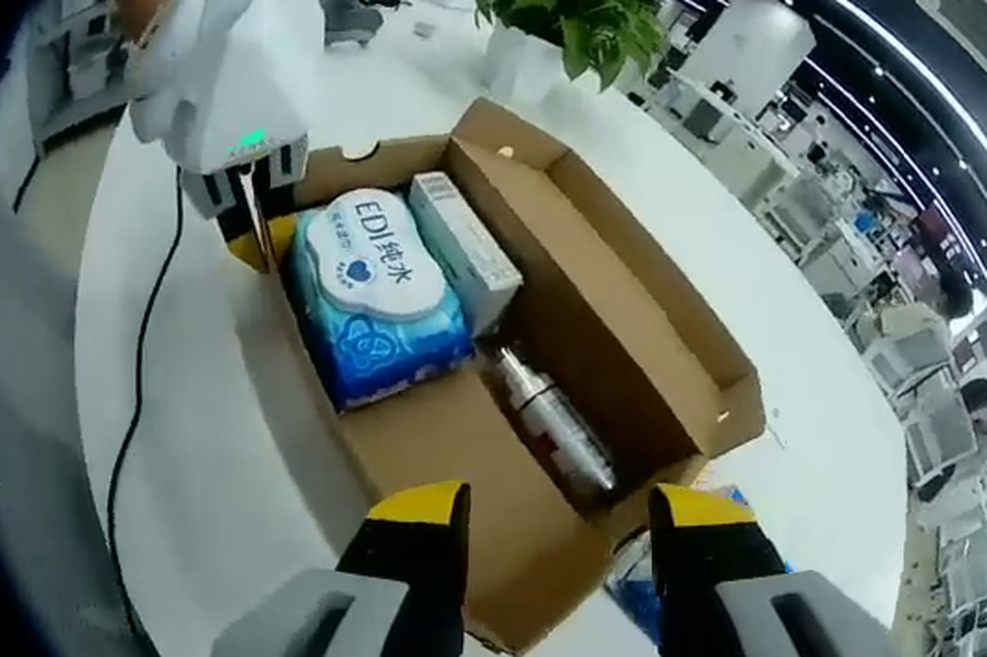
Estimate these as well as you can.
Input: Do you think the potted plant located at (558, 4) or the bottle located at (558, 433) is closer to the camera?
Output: Looks like the bottle.
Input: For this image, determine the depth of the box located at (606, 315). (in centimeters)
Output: Looks like 23.1 cm.
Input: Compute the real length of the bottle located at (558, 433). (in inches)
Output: Roughly 4.7 in at its longest.
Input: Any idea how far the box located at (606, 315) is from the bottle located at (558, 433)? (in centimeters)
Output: Around 8.0 cm, point to point.
